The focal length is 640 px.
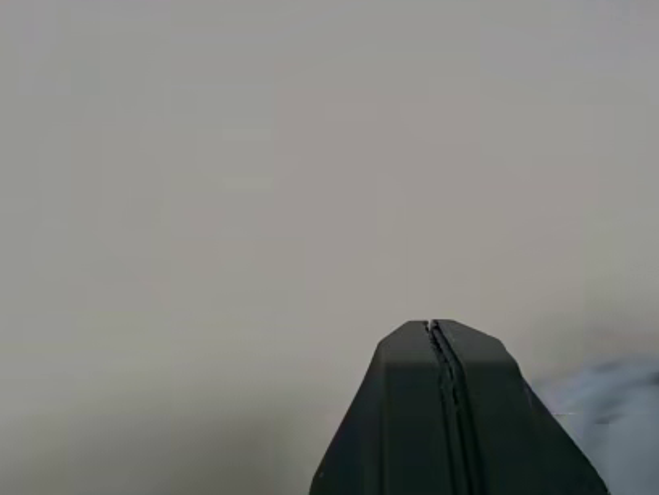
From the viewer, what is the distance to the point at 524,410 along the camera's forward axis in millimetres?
67

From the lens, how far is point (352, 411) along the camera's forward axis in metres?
0.07

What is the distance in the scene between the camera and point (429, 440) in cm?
6.3

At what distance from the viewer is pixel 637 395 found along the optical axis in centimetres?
17.0

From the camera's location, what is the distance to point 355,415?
73 millimetres

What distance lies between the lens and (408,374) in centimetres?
7.1

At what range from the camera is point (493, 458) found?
61 millimetres

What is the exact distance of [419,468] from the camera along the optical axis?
60 mm

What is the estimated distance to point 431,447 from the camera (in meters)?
0.06
